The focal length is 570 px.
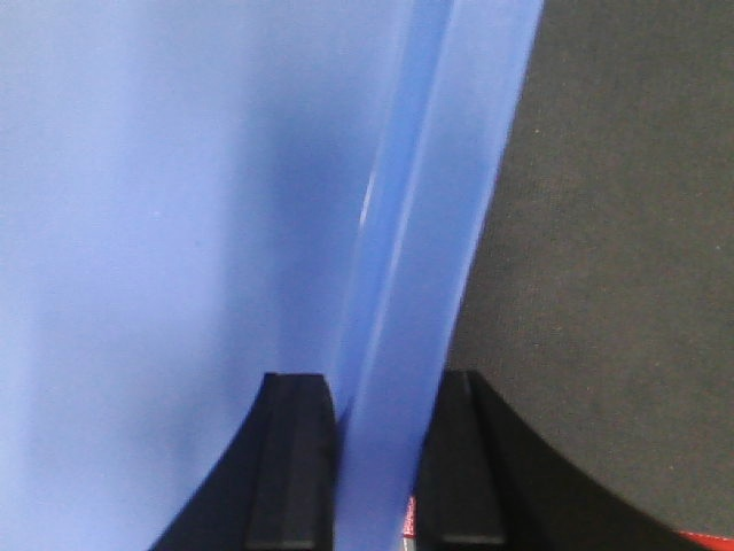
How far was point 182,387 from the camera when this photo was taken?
161 mm

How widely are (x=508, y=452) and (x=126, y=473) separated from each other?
0.125 metres

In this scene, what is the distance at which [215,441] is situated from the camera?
0.163 meters

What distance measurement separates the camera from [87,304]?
0.154m

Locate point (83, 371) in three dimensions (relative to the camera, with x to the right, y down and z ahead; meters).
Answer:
(-0.078, 0.032, 0.157)

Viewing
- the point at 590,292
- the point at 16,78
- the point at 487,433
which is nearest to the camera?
the point at 487,433

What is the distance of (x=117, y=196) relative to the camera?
0.149 meters

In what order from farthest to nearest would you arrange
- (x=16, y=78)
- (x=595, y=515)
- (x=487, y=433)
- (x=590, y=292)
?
(x=590, y=292)
(x=16, y=78)
(x=487, y=433)
(x=595, y=515)

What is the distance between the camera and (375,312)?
0.103 meters

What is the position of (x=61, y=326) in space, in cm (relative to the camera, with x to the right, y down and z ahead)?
(-8.2, 1.9, 15.4)

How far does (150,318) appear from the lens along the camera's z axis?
156 millimetres

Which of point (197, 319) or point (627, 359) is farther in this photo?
point (627, 359)

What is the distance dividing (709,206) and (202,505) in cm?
33.3

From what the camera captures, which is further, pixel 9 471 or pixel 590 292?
pixel 590 292

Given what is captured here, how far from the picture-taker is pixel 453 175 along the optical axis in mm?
97

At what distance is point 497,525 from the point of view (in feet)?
0.243

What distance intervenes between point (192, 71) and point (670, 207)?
277mm

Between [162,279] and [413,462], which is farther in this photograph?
[162,279]

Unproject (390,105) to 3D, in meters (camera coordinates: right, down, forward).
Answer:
(0.006, -0.039, 0.146)

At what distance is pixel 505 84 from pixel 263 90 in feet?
0.242

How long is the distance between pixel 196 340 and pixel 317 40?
0.086 m

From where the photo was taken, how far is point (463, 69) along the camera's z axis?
3.71 inches

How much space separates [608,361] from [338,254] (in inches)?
8.85
